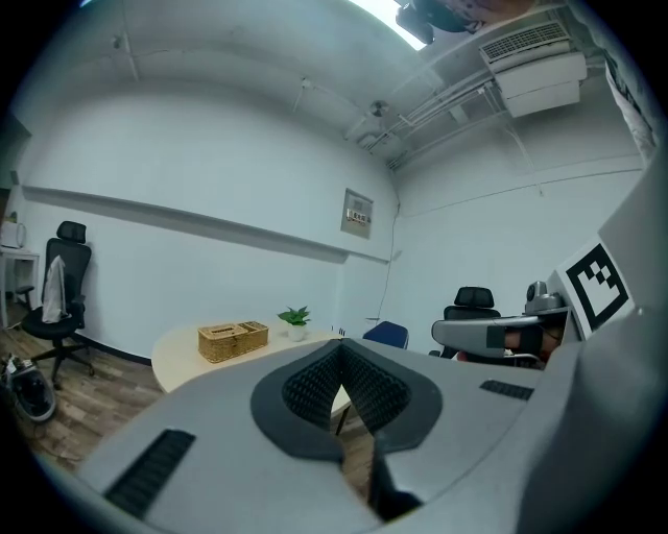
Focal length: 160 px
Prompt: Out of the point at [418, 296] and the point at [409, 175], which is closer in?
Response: the point at [418, 296]

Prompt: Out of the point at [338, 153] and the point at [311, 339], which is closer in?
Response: the point at [311, 339]

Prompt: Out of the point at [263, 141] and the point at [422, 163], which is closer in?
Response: the point at [263, 141]

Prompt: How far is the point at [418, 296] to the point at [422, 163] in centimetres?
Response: around 186 cm

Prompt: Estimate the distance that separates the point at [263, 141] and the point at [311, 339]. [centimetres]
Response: around 180 cm

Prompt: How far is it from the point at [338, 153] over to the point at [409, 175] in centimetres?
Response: around 111 cm

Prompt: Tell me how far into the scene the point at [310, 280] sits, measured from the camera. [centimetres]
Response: around 164 cm

